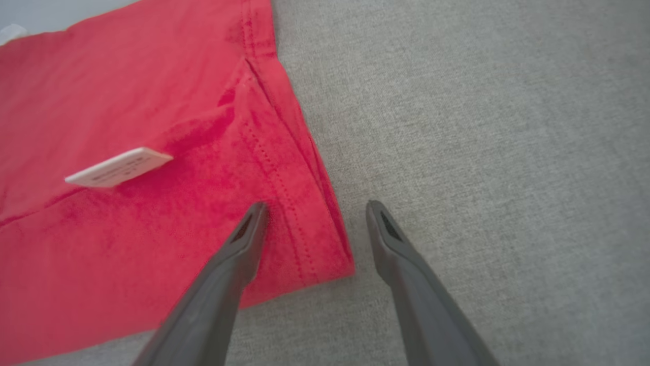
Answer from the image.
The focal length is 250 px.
**How far from the camera would you say the spot at pixel x=322, y=128 is? (Unit: millimetres)**
~122 mm.

**In this picture, how far from the camera is the spot at pixel x=470, y=194? (Unit: millimetres)**
~103 mm.

**is the hem at pixel x=304, y=213 nearer to camera compared to the spot at pixel x=183, y=94
(yes/no)**
Yes.

**Less than 410 mm between the lens and the spot at pixel x=123, y=62? (yes/no)**
Yes.

**How far off is the spot at pixel x=495, y=244 from whoever took this picture? (Unit: millimetres)**
~96 mm.

**Work out how far the spot at pixel x=279, y=110 is from the camera's viewpoint. (Unit: millimetres)**
~129 mm.

**How far from the hem at pixel x=304, y=213 is the spot at pixel x=279, y=110? (Unit: millimetres)**
~59 mm.

